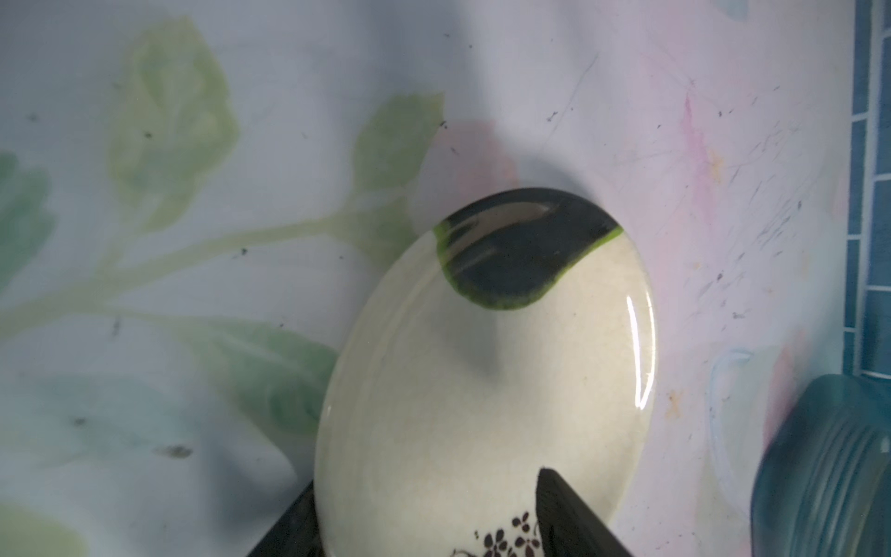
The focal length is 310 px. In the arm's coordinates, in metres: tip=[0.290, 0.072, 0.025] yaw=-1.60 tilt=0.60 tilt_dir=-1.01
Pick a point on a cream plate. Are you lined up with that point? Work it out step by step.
Cream plate: pixel (481, 386)
Spot straight below the gripper: (417, 451)
Error right in the image ≈ 0.028 m
Error up in the image ≈ 0.017 m
Image right, in the arm's axes = (cos(yaw), sin(yaw)) = (cos(-1.60), sin(-1.60)) = (-0.029, -1.000)
Image up, in the arm's axes = (-sin(yaw), cos(yaw)) = (1.000, -0.029)
Move = error right × image right + error up × image up = 0.028 × (-0.029, -1.000) + 0.017 × (1.000, -0.029) = (0.016, -0.028) m
Goal = tip + move = (0.290, 0.072) + (0.016, -0.028) = (0.306, 0.044) m
Distance to move = √(0.016² + (-0.028)²) = 0.032 m
Lined up (within 0.02 m)? 0.032 ≥ 0.02, so no
